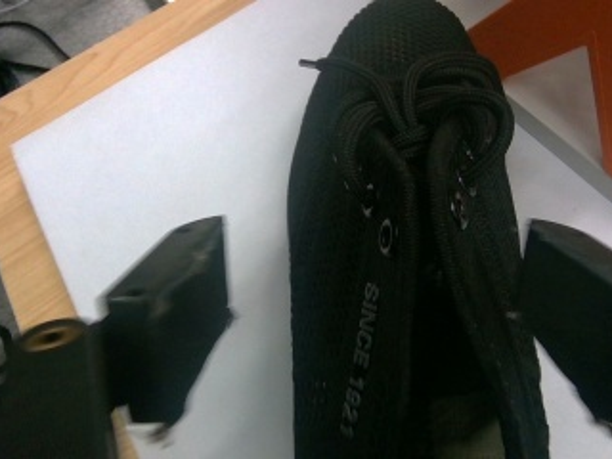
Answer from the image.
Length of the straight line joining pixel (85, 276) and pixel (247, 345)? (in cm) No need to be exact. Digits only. 10
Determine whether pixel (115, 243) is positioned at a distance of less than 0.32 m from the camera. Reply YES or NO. YES
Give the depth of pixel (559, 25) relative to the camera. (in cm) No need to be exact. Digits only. 16
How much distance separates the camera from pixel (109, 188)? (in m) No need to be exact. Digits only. 0.25
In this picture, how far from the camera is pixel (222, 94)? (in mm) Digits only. 267
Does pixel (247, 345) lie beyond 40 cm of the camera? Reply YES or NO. NO
